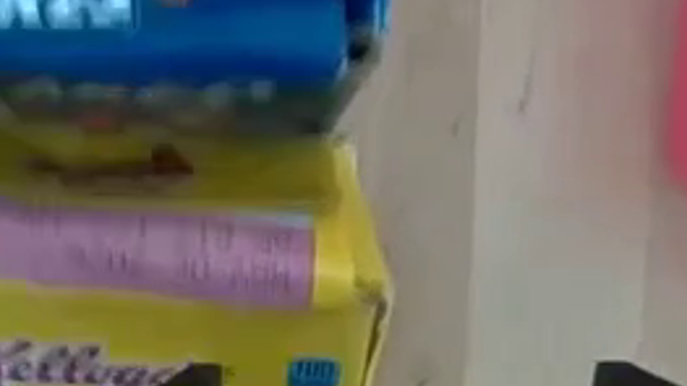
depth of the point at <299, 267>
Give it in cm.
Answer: about 9.9 cm
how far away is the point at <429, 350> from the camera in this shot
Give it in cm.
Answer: about 21.0 cm
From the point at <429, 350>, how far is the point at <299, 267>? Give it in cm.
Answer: about 11.8 cm
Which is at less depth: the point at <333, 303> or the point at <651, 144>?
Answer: the point at <333, 303>
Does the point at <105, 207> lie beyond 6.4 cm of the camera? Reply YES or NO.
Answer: YES
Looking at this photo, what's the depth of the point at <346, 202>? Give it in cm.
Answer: about 11.1 cm
